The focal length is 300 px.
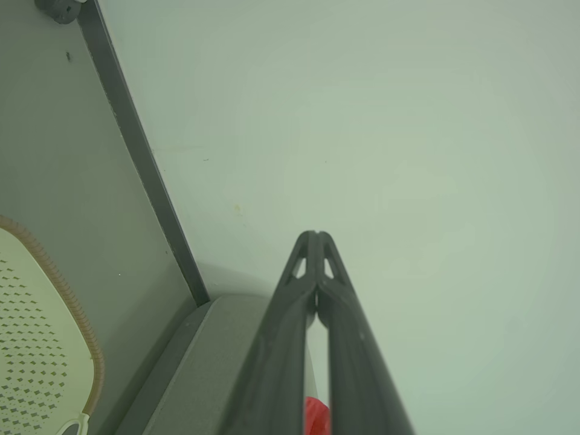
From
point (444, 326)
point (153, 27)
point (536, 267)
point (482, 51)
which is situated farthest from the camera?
point (444, 326)

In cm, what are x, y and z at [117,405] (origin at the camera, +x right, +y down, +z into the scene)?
(-35.2, 38.3, 58.9)

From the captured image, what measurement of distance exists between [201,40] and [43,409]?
0.615 meters

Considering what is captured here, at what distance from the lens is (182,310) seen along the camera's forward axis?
2.735 ft

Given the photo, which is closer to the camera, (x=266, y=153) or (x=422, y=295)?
(x=266, y=153)

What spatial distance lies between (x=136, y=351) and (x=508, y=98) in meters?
0.910

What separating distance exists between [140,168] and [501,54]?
747 millimetres

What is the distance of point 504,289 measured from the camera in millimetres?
672

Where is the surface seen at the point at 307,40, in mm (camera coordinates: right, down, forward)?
(32, -308, 514)

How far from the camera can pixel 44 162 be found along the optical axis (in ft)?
1.619

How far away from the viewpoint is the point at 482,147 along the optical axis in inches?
21.23

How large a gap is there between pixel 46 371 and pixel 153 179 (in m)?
0.423

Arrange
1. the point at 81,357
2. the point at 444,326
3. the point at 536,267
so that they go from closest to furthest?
the point at 81,357 < the point at 536,267 < the point at 444,326

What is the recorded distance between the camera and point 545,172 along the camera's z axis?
0.532 metres

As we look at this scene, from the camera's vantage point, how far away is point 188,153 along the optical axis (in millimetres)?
656

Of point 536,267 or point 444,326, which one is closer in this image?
point 536,267

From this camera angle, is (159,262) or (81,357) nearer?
(81,357)

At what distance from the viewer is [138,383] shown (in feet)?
2.145

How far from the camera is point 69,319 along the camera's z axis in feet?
1.229

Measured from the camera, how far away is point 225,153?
25.20 inches

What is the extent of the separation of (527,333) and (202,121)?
0.968 m

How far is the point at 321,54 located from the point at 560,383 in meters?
1.126

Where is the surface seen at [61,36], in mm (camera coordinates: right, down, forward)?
(-400, -318, 531)
